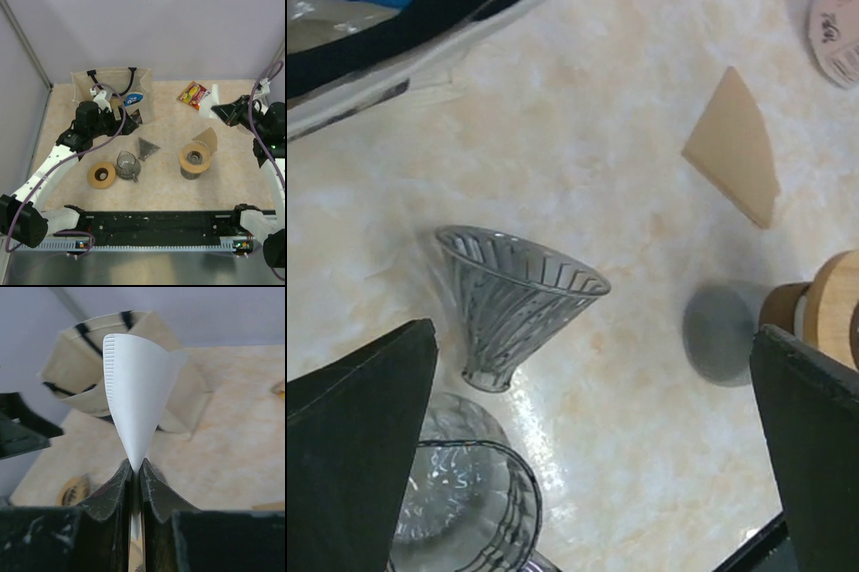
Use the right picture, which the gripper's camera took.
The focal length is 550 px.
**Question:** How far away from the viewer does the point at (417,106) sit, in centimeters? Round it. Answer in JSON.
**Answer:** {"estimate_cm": 36}

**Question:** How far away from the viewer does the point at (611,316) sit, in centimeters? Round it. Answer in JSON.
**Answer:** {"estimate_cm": 42}

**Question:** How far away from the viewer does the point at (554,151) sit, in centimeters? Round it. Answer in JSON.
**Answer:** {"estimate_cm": 41}

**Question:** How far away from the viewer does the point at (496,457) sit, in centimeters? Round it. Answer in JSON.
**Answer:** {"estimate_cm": 34}

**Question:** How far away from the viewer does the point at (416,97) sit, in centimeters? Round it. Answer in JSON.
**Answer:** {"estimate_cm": 36}

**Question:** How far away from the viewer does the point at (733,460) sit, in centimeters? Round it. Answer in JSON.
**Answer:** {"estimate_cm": 46}

